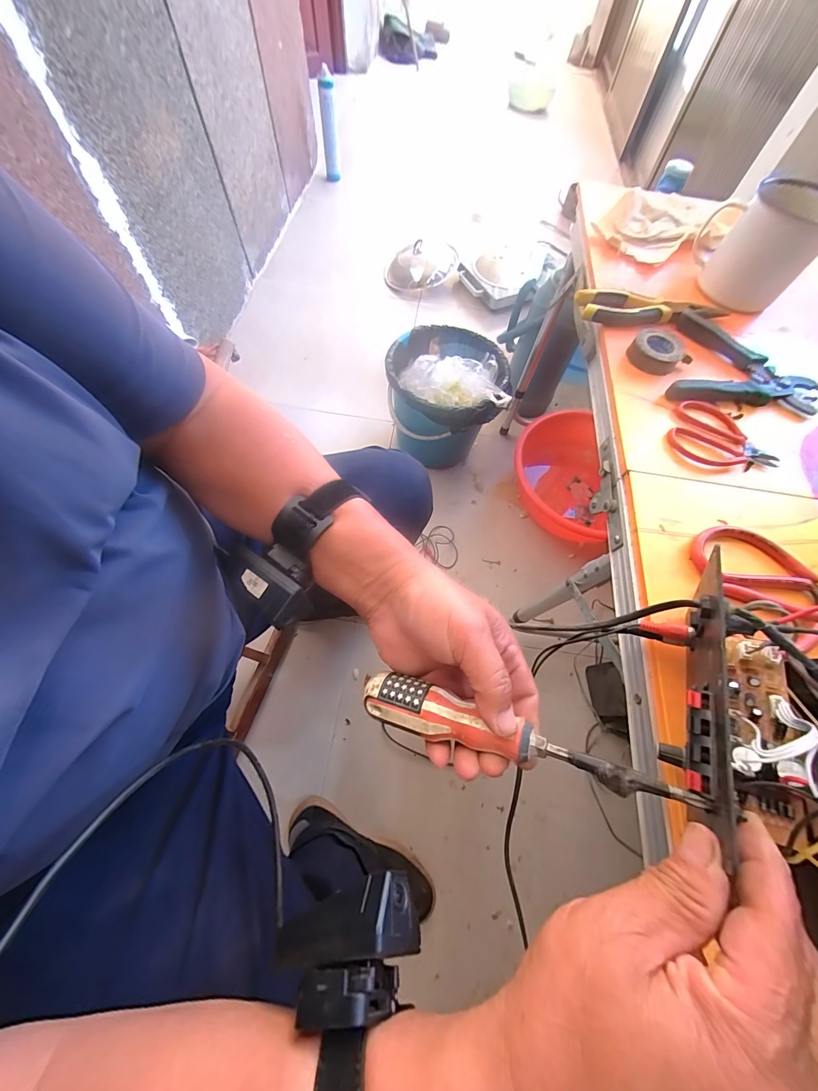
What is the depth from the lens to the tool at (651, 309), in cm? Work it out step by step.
Opposite edges: (578, 311), (727, 311)
Physical span across the view ≈ 17.9 cm
Apparent span = 727 - 578 = 149 px
Focal length ≈ 360 px
Depth = focal length * physical span / apparent span = 360 * 17.9 / 149 = 43.2 cm
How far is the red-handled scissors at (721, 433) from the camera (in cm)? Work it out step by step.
Opposite edges: (668, 431), (779, 465)
Physical span across the view ≈ 11.4 cm
Apparent span = sqrt((779 - 668)^2 + (465 - 431)^2) = 116 px
Depth = focal length * physical span / apparent span = 360 * 11.4 / 116 = 35.4 cm
